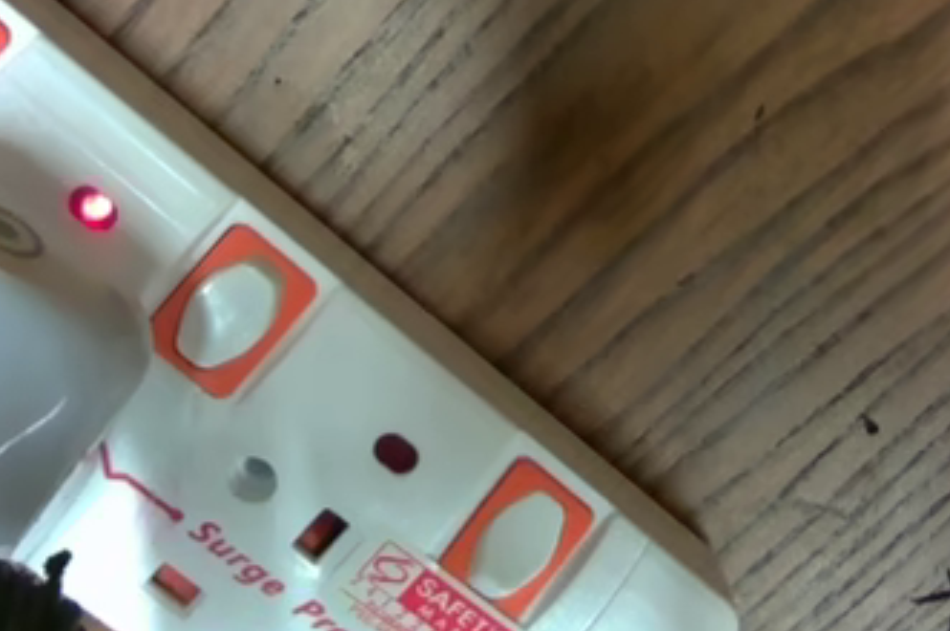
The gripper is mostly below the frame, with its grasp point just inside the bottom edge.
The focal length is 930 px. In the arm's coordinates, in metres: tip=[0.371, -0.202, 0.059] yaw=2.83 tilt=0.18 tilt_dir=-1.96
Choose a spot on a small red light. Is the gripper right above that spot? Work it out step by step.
Small red light: at (93, 205)
Spot straight below the gripper: (504, 427)
Gap right in the picture ~ -0.058 m
Gap up in the picture ~ 0.035 m
Picture right, in the arm's axes = (cos(yaw), sin(yaw)) = (cos(2.83), sin(2.83)) = (-0.952, 0.307)
Picture up, in the arm's axes = (-sin(yaw), cos(yaw)) = (-0.307, -0.952)
Move = gap right * picture right + gap up * picture up = -0.058 * (-0.952, 0.307) + 0.035 * (-0.307, -0.952) = (0.044, -0.051) m
Goal = tip + move = (0.371, -0.202) + (0.044, -0.051) = (0.415, -0.253) m
Length of the move = sqrt(0.044**2 + (-0.051)**2) = 0.067 m
Lined up (within 0.02 m)? 0.067 >= 0.02, so no
